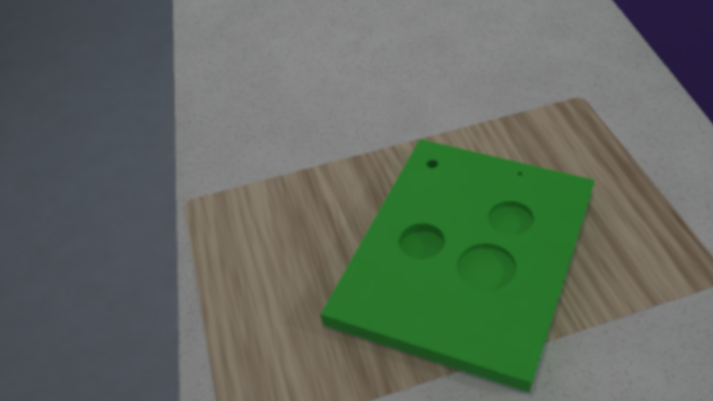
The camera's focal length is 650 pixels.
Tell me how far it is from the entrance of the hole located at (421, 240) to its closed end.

0.4 inches

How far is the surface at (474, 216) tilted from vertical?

90 deg

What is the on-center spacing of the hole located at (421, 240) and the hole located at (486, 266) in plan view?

2.4 inches

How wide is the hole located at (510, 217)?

1.6 inches

